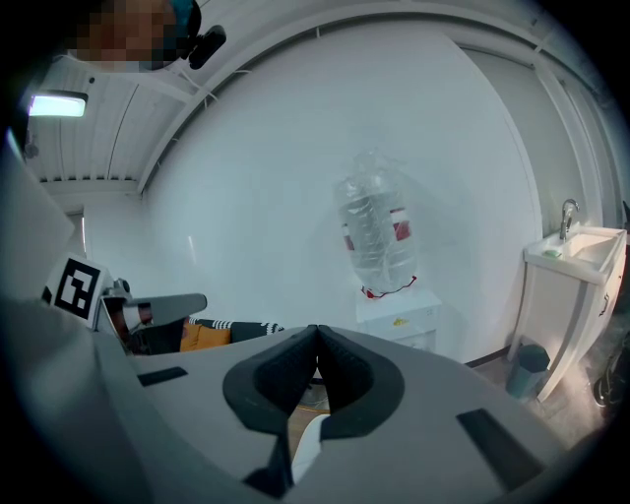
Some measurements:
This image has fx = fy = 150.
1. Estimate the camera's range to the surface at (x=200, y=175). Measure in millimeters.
It's roughly 1012 mm from the lens.
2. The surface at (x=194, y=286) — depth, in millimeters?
The depth is 1239 mm.
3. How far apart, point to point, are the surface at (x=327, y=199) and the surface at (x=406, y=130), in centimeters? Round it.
My estimate is 54 cm.
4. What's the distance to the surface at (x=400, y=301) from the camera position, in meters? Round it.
About 0.47 m.
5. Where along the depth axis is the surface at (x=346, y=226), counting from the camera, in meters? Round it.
Somewhere near 0.51 m.
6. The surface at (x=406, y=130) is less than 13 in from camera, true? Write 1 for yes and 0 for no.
0
